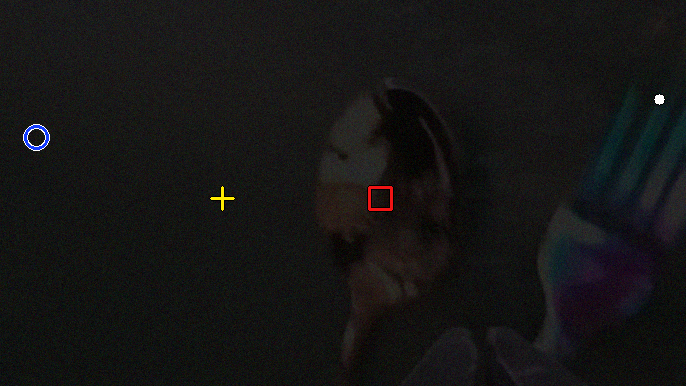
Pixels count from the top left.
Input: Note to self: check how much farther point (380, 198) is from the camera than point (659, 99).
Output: around 3.0 centimetres
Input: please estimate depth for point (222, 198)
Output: around 18.6 centimetres
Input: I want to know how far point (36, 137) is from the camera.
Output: around 21.9 centimetres
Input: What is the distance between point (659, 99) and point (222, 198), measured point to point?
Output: around 11.6 centimetres
